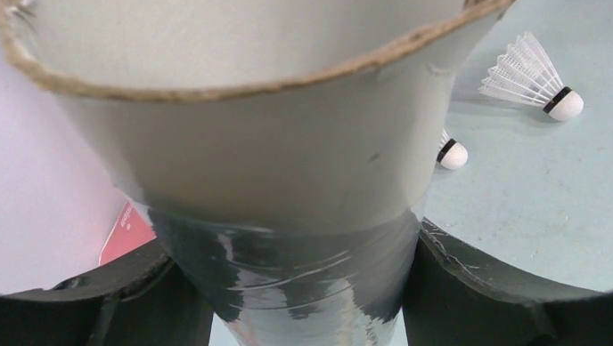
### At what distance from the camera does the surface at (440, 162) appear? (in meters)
0.364 meters.

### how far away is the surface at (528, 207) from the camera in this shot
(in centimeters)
32.7 centimeters.

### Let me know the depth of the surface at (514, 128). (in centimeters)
34.9 centimeters.

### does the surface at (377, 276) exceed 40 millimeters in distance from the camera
Yes.

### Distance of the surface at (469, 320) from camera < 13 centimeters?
Yes.

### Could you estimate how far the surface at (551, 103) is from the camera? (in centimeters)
31.8 centimeters.

